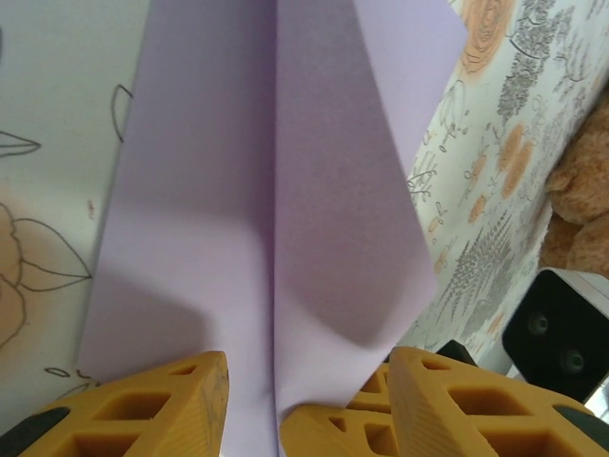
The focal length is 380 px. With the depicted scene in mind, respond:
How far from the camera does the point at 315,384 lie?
0.391 ft

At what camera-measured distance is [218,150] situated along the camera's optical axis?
7.6 cm

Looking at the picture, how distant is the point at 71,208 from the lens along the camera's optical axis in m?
0.061

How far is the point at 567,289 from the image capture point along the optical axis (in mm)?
129

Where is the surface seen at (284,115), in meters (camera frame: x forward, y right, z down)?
(0.080, -0.003, -0.024)

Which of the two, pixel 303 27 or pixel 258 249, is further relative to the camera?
pixel 258 249

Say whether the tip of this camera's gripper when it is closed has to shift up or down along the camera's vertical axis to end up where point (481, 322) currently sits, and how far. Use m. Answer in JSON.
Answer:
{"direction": "down", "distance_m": 0.073}

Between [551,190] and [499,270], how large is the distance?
0.087 metres

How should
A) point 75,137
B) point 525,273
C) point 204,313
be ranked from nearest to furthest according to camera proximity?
point 75,137 → point 204,313 → point 525,273

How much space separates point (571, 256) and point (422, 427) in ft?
1.130

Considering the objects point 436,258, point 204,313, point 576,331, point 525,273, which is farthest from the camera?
point 525,273

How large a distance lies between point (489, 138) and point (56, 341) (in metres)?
0.193

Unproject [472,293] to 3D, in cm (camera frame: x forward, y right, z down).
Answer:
(31.8, 14.7, 5.5)

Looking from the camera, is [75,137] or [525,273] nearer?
[75,137]

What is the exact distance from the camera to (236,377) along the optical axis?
115 mm

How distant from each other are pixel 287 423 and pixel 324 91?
0.103 m

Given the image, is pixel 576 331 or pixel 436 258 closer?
pixel 576 331

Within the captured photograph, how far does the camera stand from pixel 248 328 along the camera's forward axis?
109mm

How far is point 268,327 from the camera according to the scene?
11.6 centimetres

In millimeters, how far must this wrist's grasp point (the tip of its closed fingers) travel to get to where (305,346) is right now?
17

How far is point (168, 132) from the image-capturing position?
0.067 m

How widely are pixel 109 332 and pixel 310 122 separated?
6.1 cm

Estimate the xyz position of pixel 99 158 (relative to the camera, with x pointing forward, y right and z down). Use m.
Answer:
(0.060, -0.033, -0.011)

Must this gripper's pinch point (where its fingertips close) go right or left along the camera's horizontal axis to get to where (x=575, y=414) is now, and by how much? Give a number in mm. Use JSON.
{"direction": "right", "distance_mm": 42}

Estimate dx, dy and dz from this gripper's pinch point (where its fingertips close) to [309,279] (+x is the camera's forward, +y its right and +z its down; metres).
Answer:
(0.005, 0.001, -0.022)

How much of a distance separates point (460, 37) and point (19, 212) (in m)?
0.130

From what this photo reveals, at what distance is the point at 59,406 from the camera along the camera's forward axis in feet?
0.216
